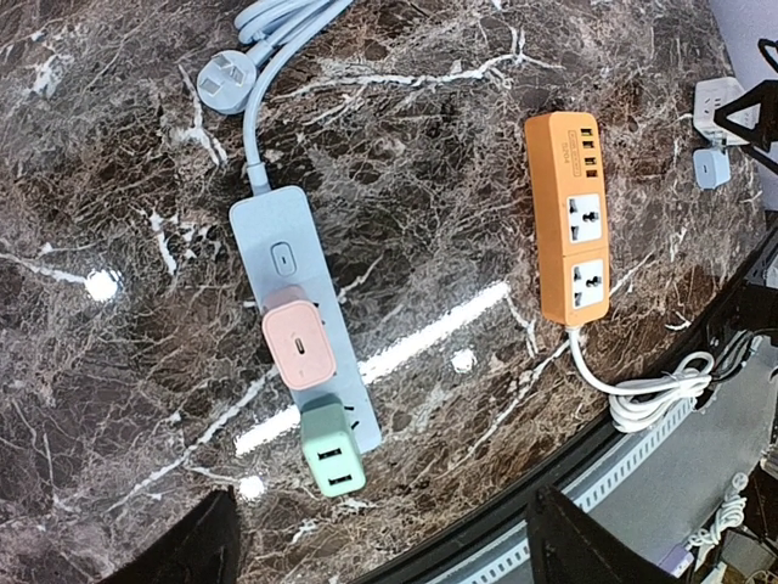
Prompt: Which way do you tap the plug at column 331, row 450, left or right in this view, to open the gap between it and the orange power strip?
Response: Left.

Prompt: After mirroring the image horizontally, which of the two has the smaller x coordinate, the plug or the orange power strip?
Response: The orange power strip.

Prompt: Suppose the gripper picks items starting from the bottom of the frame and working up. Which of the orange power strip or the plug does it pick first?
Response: The plug.

